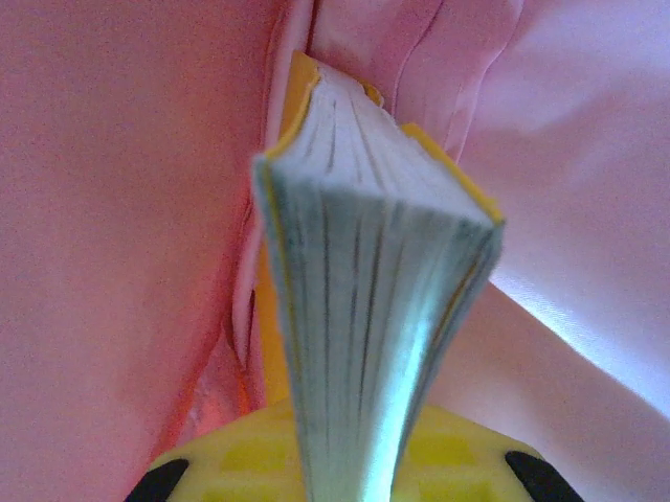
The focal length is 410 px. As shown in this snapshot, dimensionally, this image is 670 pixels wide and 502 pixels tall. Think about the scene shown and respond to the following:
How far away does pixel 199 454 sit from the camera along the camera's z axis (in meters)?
0.066

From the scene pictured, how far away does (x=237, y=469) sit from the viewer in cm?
6.4

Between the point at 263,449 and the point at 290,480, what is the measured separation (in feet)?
0.042

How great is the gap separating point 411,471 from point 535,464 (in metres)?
0.019

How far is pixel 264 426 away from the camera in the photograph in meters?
0.075

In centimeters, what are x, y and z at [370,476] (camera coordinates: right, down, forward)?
(0.5, 3.2, 5.8)

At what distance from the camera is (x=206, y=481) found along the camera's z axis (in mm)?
59

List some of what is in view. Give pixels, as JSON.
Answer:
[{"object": "yellow book", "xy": [366, 282]}]

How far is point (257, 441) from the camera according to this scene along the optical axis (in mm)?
71

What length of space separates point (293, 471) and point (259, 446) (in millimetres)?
13

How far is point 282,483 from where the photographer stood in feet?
0.190

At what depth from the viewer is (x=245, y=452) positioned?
2.71 inches

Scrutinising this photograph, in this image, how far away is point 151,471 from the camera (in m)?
0.061

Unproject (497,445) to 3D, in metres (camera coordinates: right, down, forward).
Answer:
(0.026, 0.031, 0.065)
